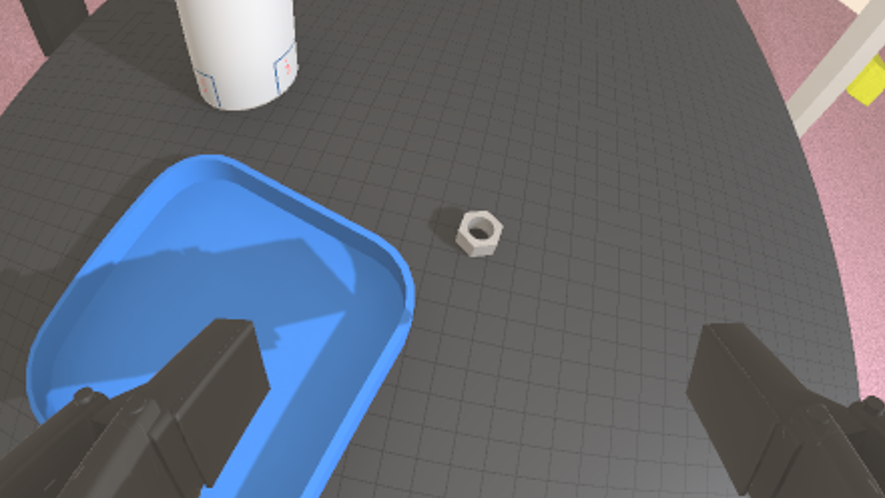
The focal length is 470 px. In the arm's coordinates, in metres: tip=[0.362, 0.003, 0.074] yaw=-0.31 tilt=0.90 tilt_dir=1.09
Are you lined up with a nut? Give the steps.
Nut: pixel (478, 223)
Where the gripper would land if it went straight down: (442, 412)
Error right in the picture ~ 0.011 m
Error up in the picture ~ 0.077 m
Picture right, in the arm's axes = (cos(yaw), sin(yaw)) = (cos(-0.31), sin(-0.31)) = (0.952, -0.305)
Picture up, in the arm's axes = (-sin(yaw), cos(yaw)) = (0.305, 0.952)
Move = error right * picture right + error up * picture up = 0.011 * (0.952, -0.305) + 0.077 * (0.305, 0.952) = (0.034, 0.070) m
Target = tip + move = (0.362, 0.003) + (0.034, 0.070) = (0.396, 0.073) m
Length of the move = sqrt(0.034**2 + 0.070**2) = 0.078 m
Lined up (within 0.02 m)? 0.078 >= 0.02, so no
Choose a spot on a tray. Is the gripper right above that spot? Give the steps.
Tray: pixel (267, 278)
Where the gripper would land if it went straight down: (442, 412)
Error right in the picture ~ -0.069 m
Error up in the picture ~ 0.043 m
Picture right, in the arm's axes = (cos(yaw), sin(yaw)) = (cos(-0.31), sin(-0.31)) = (0.952, -0.305)
Picture up, in the arm's axes = (-sin(yaw), cos(yaw)) = (0.305, 0.952)
Move = error right * picture right + error up * picture up = -0.069 * (0.952, -0.305) + 0.043 * (0.305, 0.952) = (-0.053, 0.062) m
Target = tip + move = (0.362, 0.003) + (-0.053, 0.062) = (0.309, 0.065) m
Length of the move = sqrt((-0.053)**2 + 0.062**2) = 0.082 m
Lined up (within 0.02 m)? 0.082 >= 0.02, so no
